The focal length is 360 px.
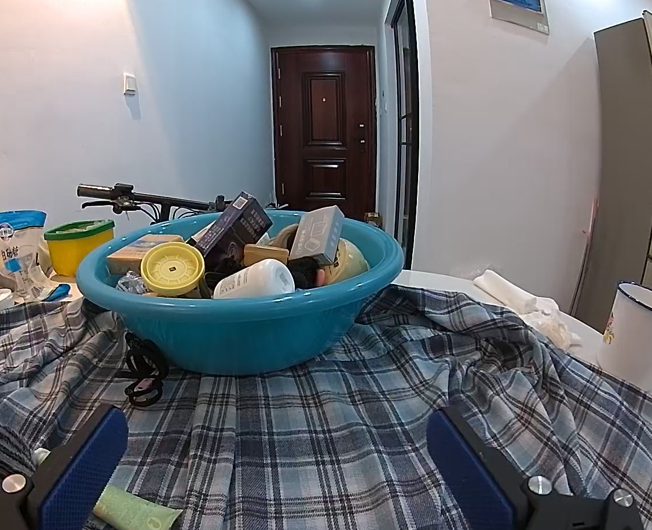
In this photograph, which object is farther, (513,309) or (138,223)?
(138,223)

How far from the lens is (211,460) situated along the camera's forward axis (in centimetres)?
20.3

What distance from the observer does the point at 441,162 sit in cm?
147.4

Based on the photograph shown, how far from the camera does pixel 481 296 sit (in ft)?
1.701

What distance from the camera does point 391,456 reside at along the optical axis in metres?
0.219

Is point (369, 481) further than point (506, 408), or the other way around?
point (506, 408)

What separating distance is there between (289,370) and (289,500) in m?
0.144

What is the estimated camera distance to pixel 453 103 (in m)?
1.385

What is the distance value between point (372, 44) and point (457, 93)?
2810mm

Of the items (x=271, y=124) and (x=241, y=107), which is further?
(x=271, y=124)

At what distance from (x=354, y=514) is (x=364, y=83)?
4205mm

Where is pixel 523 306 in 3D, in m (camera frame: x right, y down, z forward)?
(0.284, 0.050, 0.452)

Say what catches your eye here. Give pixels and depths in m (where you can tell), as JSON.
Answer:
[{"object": "plaid shirt", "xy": [334, 439], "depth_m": 0.238}, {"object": "teal basin", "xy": [241, 332], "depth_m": 0.252}, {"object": "pale green tube", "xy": [137, 518], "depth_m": 0.142}, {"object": "white mug", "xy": [644, 335]}]

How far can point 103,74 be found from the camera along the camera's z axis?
1028 mm

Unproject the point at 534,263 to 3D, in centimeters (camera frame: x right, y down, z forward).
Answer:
(103.1, -3.6, 154.4)

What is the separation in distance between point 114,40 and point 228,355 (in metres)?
1.461

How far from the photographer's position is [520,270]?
61.64 inches

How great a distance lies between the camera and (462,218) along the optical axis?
1537 mm
